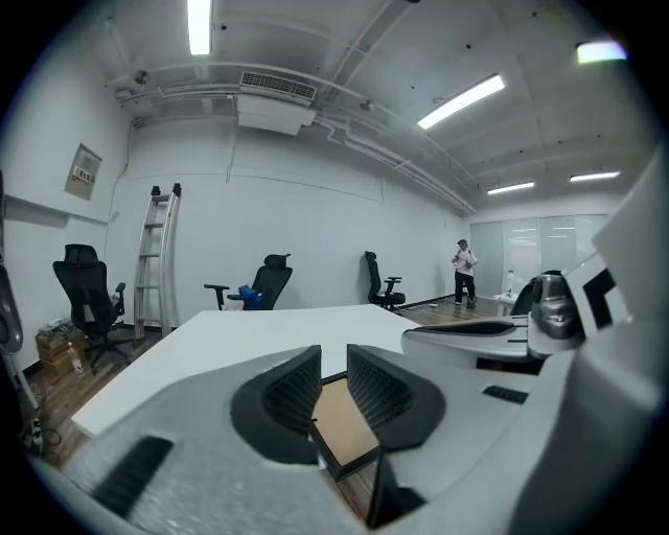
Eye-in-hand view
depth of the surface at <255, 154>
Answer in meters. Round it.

1.98m

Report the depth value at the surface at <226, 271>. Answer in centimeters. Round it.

191cm

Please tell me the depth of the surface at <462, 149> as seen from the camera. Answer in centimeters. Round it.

265cm

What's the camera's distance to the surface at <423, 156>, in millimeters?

2965mm

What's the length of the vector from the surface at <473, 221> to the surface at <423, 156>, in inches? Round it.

127in

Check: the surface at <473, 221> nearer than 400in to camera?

yes

